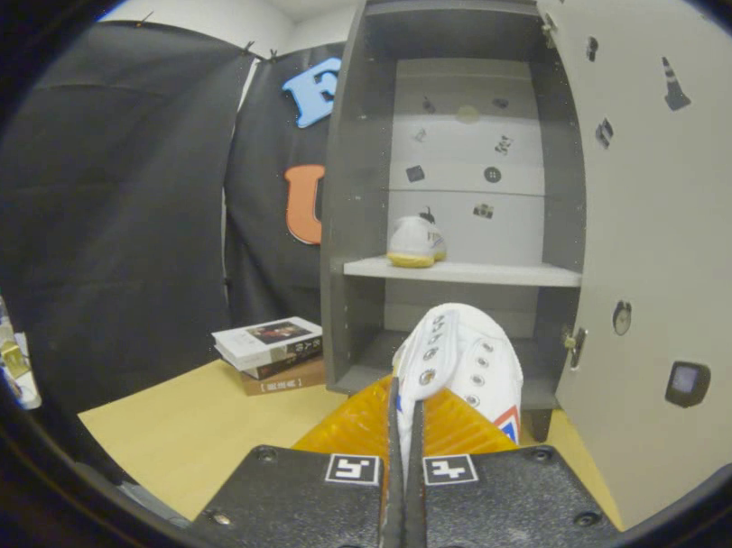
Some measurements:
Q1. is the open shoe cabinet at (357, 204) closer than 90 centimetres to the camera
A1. yes

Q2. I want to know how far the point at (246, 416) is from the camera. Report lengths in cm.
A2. 46.6 centimetres

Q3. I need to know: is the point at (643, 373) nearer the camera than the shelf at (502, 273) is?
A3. yes

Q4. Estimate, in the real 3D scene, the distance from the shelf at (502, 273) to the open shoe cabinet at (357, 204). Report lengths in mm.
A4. 260 millimetres

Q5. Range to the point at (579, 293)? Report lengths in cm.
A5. 32.7 centimetres

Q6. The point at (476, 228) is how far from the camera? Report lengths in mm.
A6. 583 millimetres

